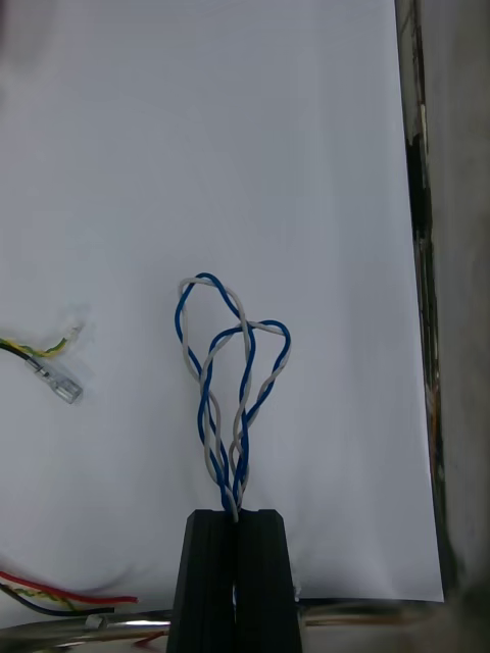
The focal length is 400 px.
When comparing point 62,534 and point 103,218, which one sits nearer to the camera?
point 103,218

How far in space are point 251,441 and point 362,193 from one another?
9.8cm

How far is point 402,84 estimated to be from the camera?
0.121m

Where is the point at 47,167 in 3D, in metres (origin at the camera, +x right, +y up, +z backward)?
(-0.063, 0.053, -0.133)

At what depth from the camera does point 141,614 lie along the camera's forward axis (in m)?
0.179

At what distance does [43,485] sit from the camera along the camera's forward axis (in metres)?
0.166

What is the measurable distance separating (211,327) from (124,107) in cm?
7.7

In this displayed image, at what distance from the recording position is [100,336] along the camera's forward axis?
0.147 m

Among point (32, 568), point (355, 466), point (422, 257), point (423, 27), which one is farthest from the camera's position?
point (32, 568)

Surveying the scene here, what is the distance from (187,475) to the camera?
0.529 feet

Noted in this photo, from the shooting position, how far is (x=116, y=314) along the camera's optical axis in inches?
5.71

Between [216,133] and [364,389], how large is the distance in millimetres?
102

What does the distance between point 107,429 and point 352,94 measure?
0.145m

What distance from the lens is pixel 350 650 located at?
0.524 feet

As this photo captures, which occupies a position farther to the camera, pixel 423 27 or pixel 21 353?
pixel 21 353

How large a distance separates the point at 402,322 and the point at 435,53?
81 millimetres

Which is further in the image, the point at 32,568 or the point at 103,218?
the point at 32,568

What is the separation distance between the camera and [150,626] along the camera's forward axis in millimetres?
175

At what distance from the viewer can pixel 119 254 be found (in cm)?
13.9

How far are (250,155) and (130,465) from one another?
0.125 m

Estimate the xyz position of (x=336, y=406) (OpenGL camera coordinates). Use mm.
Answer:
(37, -30, -151)

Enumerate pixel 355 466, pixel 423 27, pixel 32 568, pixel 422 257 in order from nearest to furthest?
pixel 423 27 < pixel 422 257 < pixel 355 466 < pixel 32 568

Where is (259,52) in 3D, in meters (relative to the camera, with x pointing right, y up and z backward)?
(0.007, 0.083, -0.121)
